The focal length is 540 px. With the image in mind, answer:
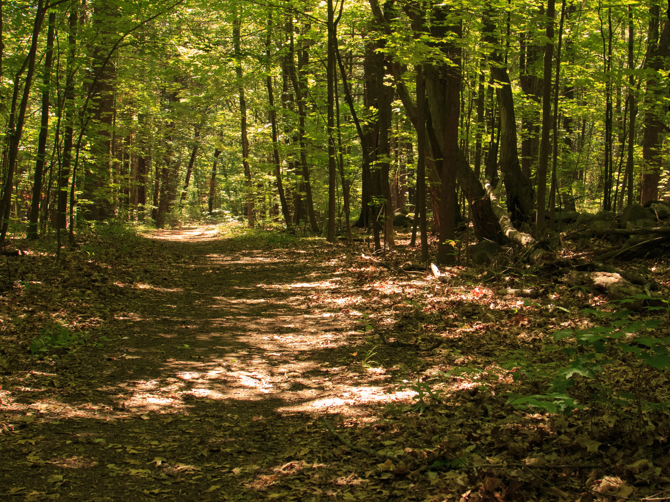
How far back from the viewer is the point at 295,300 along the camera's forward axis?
33.6ft

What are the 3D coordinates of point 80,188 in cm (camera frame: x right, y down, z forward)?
(-777, -192, 1660)

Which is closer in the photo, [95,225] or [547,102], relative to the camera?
[547,102]

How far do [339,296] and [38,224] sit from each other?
37.7ft

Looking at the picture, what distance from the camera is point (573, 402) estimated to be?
3027 mm

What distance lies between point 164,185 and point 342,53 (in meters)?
15.6

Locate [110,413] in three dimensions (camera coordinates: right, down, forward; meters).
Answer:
(-2.03, 1.47, 4.93)

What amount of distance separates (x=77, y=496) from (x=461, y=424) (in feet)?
9.20

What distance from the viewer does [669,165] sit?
22507 mm

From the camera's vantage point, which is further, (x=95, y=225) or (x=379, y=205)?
(x=95, y=225)

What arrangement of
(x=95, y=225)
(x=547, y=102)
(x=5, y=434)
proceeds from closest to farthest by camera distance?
1. (x=5, y=434)
2. (x=547, y=102)
3. (x=95, y=225)

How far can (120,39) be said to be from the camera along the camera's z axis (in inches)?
415

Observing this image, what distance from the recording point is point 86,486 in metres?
3.64

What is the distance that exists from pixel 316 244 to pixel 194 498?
46.7 feet

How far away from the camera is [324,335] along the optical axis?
25.4 feet

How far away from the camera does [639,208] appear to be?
11.2 meters

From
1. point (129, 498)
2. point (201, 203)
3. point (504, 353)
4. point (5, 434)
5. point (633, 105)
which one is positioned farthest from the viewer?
point (201, 203)

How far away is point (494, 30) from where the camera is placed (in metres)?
10.7

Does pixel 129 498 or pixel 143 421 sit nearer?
pixel 129 498

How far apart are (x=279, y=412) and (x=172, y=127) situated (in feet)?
90.4

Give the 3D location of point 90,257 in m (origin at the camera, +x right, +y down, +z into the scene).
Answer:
(-5.48, 0.15, 12.18)

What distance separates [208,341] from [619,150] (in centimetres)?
1715

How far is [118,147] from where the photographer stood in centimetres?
2670
